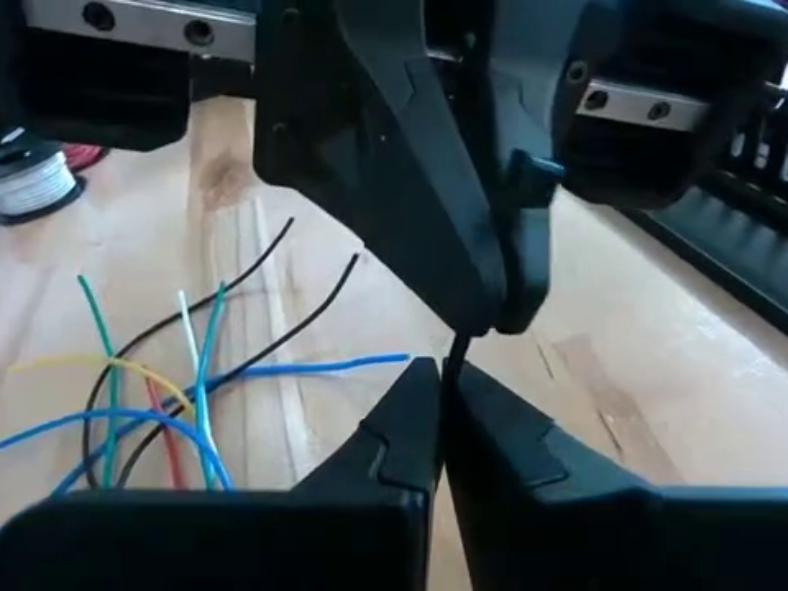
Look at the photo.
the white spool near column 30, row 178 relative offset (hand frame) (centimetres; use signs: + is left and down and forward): [+25.9, -0.6, +26.1]
